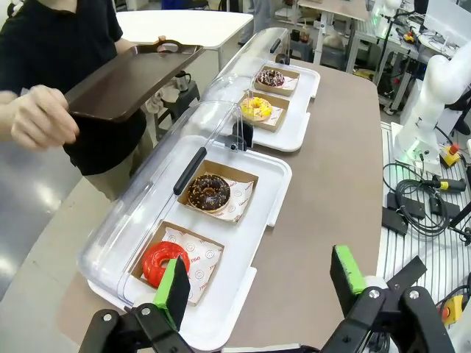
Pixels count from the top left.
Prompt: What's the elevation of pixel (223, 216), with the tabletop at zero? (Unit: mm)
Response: It's 16mm up.

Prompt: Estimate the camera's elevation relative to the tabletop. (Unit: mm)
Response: The camera is at 505mm.

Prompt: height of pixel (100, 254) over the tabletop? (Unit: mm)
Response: It's 167mm up.

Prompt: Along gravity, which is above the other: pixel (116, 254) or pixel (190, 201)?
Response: Pixel (116, 254) is higher.

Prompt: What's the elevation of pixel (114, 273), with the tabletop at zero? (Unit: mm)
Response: Its height is 173mm.

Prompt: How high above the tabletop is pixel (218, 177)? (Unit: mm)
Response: Its height is 27mm.

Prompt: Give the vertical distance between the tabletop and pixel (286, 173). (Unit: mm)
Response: It's 24mm up.

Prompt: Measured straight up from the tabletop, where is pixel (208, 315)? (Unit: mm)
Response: It's 0mm up.

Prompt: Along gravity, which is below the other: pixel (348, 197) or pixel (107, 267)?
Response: It's pixel (348, 197).

